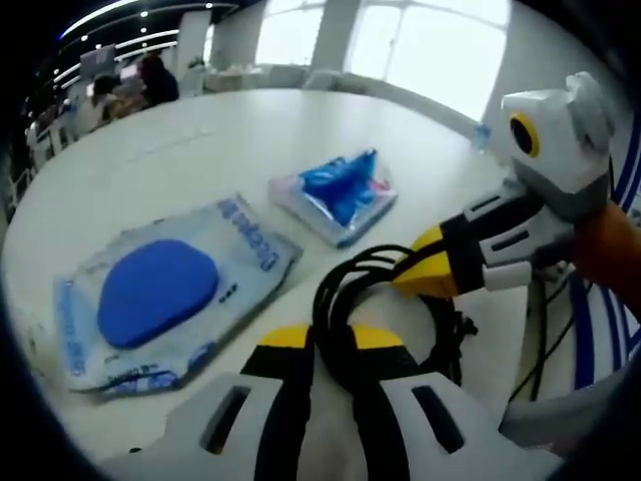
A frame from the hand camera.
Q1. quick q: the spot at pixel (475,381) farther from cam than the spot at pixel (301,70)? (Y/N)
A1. N

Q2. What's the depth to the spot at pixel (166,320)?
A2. 9.7 centimeters

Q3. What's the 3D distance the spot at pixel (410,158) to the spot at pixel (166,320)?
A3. 47.1 centimeters

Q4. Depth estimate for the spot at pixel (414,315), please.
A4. 14.8 centimeters

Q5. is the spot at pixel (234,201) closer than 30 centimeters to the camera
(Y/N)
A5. Y

